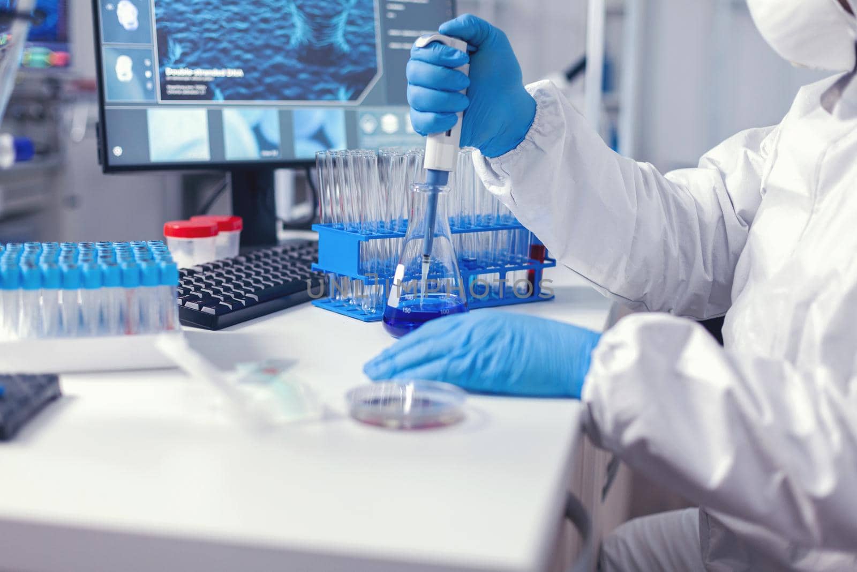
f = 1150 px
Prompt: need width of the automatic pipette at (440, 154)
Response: around 29 mm

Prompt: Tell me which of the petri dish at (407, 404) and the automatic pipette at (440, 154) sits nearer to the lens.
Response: the petri dish

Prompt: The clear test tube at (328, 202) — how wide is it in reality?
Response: around 18 mm

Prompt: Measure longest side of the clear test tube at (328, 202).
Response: around 155 mm

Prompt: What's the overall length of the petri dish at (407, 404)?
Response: around 87 mm

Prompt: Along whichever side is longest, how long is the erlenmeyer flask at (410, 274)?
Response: around 133 mm

